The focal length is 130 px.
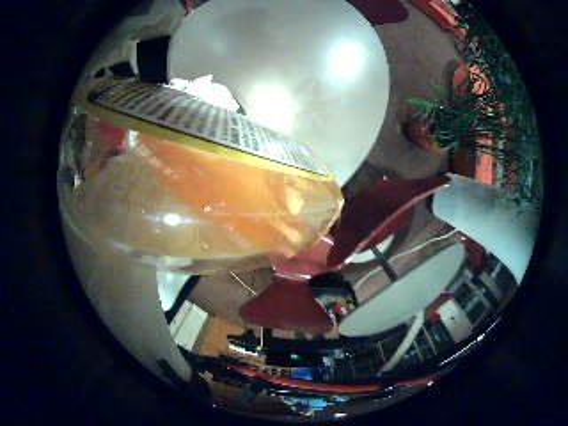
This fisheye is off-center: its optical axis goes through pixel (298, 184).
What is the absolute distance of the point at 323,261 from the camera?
0.737 m

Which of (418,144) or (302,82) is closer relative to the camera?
(302,82)

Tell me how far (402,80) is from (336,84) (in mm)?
1333

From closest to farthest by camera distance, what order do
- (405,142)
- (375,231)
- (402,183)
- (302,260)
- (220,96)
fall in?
(220,96) < (375,231) < (402,183) < (302,260) < (405,142)

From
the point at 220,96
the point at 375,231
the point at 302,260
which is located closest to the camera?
the point at 220,96

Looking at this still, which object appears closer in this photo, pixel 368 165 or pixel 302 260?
pixel 302 260

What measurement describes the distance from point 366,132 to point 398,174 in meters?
1.094

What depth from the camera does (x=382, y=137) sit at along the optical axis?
99.7 cm

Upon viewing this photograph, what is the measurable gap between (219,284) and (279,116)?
1.690 meters

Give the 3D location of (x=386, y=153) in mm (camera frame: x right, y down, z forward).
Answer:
(745, -215, 1020)

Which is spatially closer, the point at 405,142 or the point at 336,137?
the point at 336,137

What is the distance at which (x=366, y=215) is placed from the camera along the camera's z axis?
390 mm

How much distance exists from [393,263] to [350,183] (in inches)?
52.75

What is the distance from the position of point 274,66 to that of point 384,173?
45.49 inches

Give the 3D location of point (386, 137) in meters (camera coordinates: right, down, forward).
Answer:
(0.740, -0.351, 0.995)

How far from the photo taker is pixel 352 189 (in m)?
1.071

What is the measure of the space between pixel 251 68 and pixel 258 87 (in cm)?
6.0

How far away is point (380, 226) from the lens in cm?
29.9

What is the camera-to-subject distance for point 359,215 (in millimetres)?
424

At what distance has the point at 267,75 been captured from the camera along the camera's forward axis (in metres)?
0.246

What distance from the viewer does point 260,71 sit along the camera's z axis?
0.800ft

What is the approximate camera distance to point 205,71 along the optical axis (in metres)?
0.238

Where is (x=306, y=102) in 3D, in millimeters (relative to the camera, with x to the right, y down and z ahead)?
(13, -161, 258)
